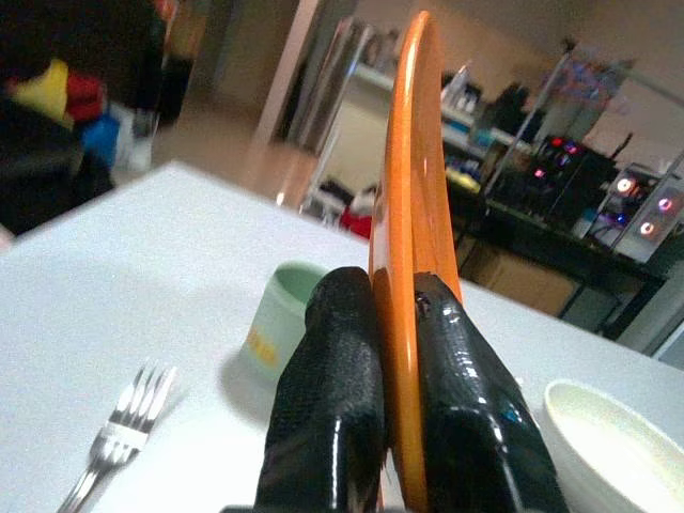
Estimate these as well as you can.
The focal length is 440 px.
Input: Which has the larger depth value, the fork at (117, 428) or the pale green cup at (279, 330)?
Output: The pale green cup
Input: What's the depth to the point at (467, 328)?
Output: 6.8 cm
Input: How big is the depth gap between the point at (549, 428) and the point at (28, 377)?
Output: 9.5 cm
